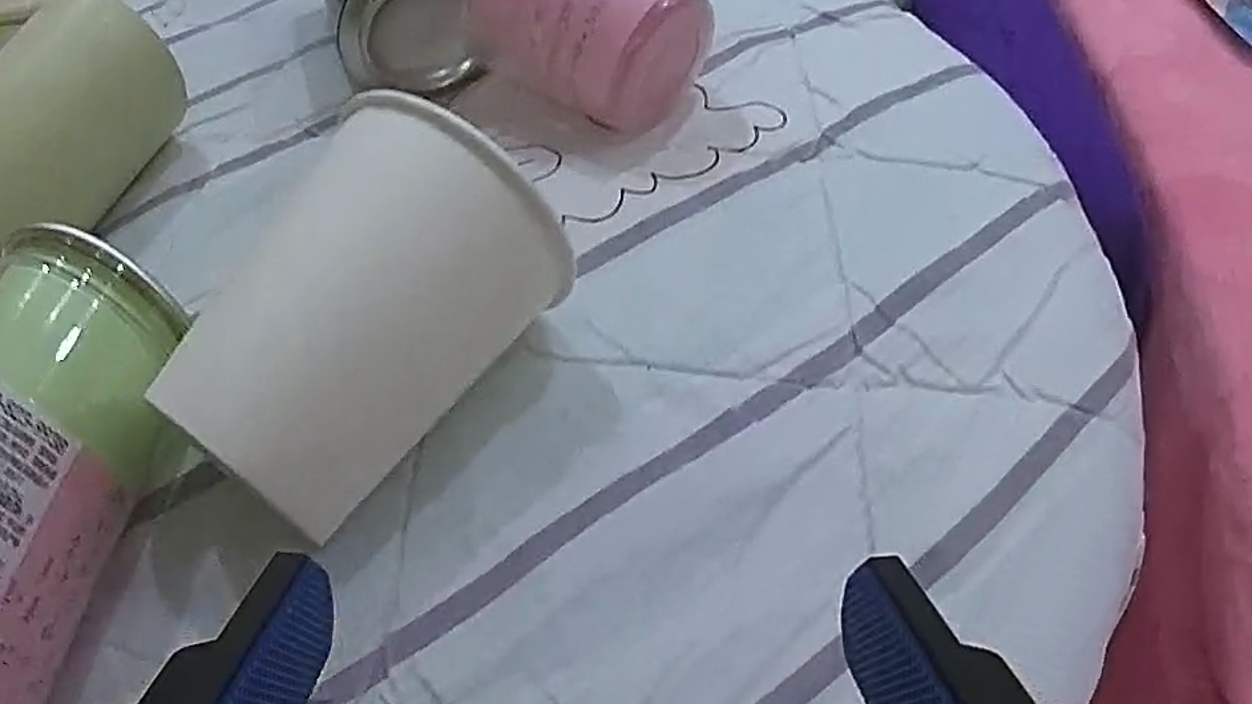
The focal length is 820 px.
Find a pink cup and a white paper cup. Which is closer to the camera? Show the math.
Pink cup: at (572, 12), depth ≈ 24.2 cm
White paper cup: at (416, 253), depth ≈ 16.2 cm
Comparison: 16.2 < 24.2
Answer: white paper cup
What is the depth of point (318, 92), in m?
0.304
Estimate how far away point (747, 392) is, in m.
0.202
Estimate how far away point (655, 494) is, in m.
0.184
